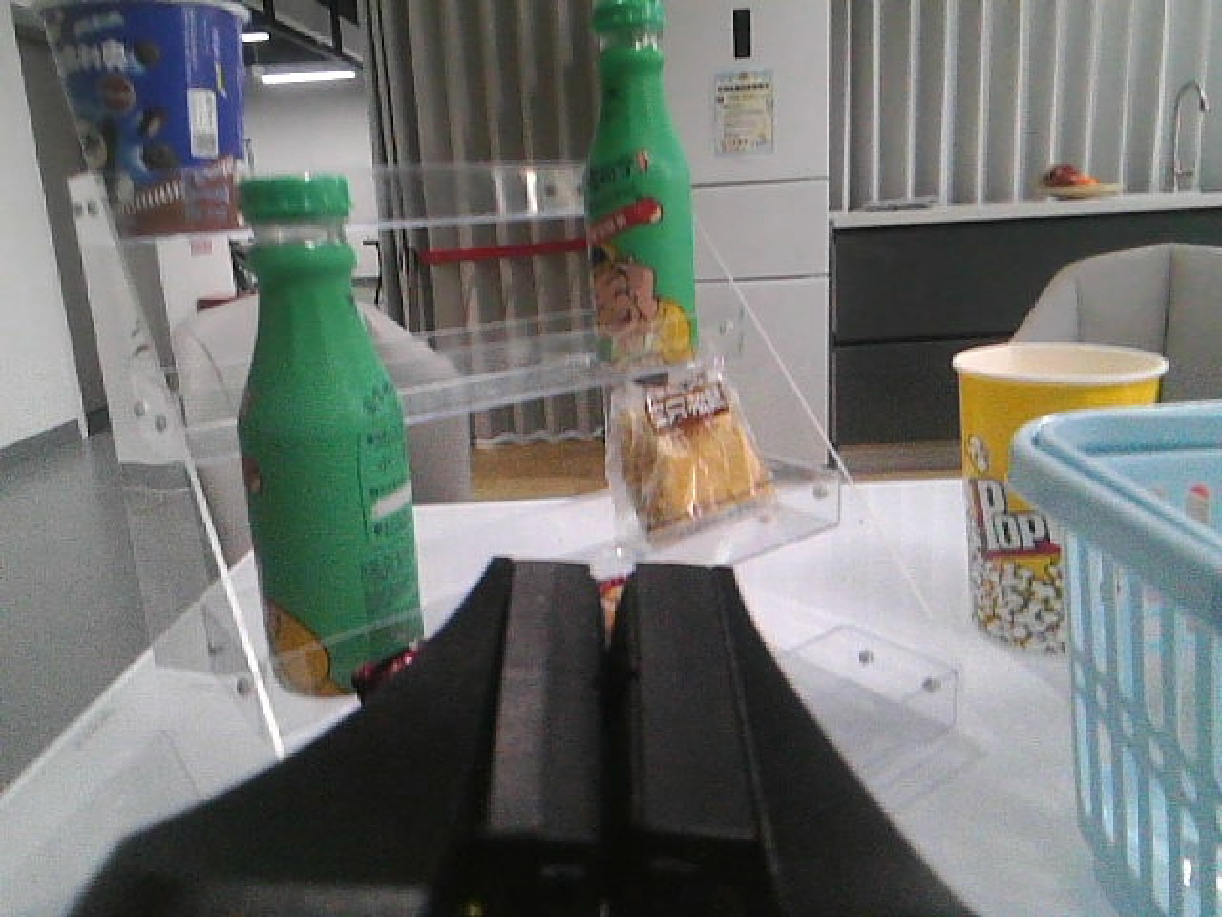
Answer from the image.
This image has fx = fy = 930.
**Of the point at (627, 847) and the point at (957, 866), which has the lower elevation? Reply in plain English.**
The point at (957, 866) is lower.

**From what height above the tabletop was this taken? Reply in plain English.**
It's 29.5 centimetres up.

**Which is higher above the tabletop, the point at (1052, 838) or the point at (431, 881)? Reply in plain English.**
It's the point at (431, 881).

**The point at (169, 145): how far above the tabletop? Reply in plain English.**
It's 33.5 centimetres up.

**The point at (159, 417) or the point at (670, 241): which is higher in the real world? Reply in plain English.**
It's the point at (670, 241).

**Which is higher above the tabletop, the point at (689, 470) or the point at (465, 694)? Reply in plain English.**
The point at (465, 694) is higher.

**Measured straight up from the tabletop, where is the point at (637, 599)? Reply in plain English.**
Its height is 25.2 centimetres.

